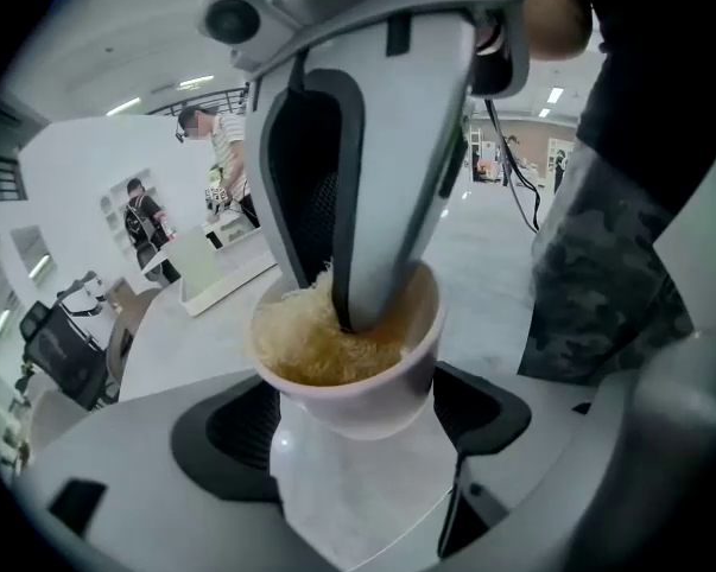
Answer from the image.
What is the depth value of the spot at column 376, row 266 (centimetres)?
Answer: 6.2 cm
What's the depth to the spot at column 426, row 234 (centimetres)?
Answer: 6.5 cm
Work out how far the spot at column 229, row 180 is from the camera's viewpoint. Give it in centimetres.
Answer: 94.6 cm
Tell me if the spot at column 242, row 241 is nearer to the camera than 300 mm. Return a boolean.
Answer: False
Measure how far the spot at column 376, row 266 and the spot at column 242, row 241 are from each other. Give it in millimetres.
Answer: 514 mm
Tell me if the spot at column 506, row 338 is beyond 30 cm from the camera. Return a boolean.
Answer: False
